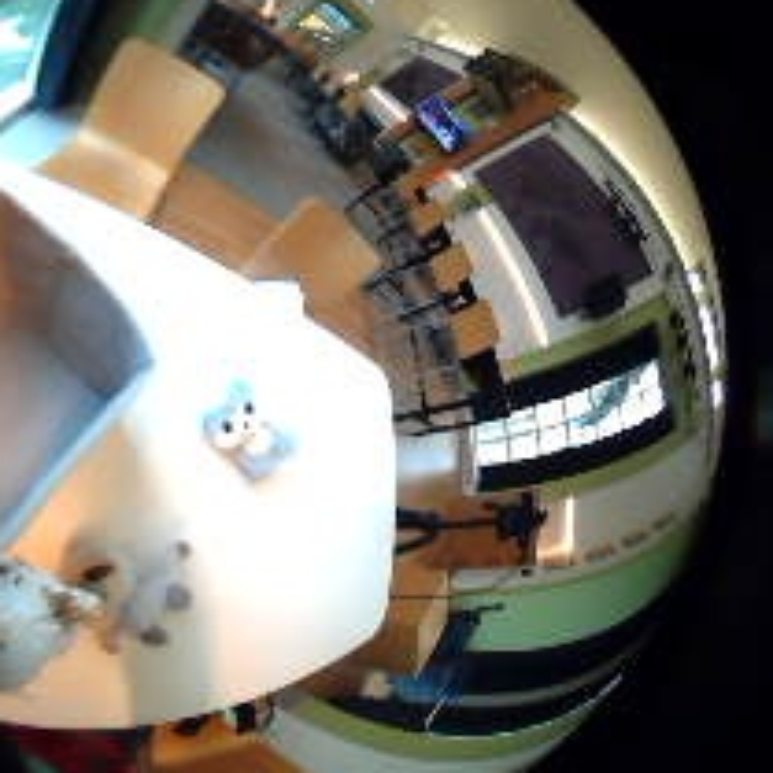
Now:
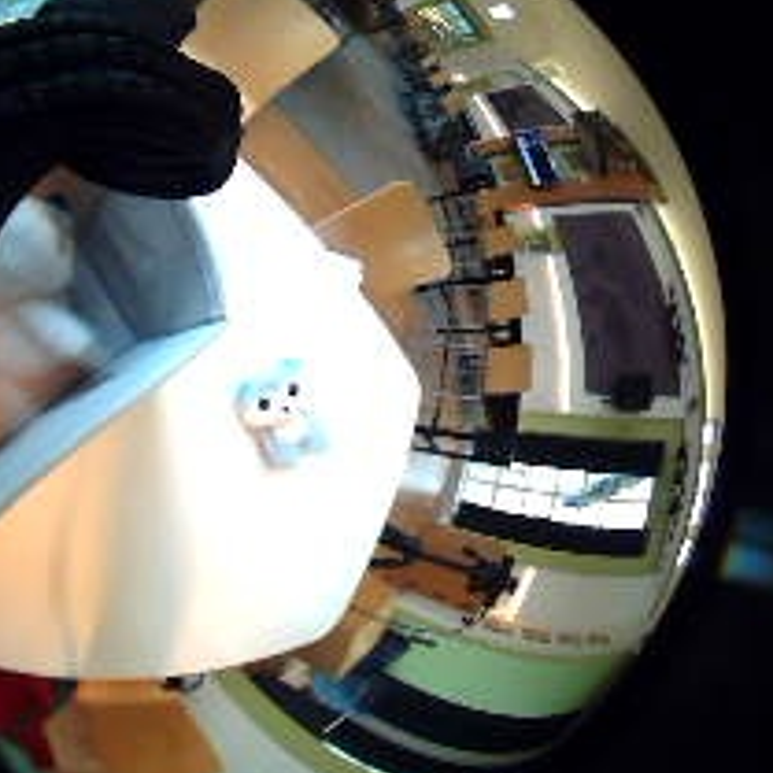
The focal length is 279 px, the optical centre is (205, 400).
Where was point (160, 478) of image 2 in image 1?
[155, 514]
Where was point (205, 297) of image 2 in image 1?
[133, 348]
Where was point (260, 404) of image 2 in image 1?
[225, 428]
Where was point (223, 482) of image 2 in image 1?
[214, 505]
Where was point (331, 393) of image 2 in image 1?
[284, 401]
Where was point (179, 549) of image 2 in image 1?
[191, 576]
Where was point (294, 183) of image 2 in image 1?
[222, 229]
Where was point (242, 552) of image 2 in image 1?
[255, 568]
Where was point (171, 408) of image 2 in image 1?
[148, 450]
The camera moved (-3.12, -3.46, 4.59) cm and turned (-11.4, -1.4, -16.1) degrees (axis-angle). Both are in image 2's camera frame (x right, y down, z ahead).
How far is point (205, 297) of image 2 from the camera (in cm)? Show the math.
Same point in image 1: (133, 348)
Lens distortion: small
With the camera's turn undone = (133, 348) rotated by (11.4, 1.4, 16.1) degrees = (162, 270)
Disparity in x = 162 - 205 = -43 px
Pixels from centre = 162 - 205 = -43 px
Depth = (focal length · move right - pixels from centre · move ahead) / disparity = (279 · (-3.12) - (-43) · 4.59) / (-43) = (-870.48 - (-197.37)) / (-43) = -673.11 / (-43) = 15.7 cm
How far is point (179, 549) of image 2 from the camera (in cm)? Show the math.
Same point in image 1: (191, 576)
Lens distortion: too large to triangulate
Depth ≈ 32.0 cm
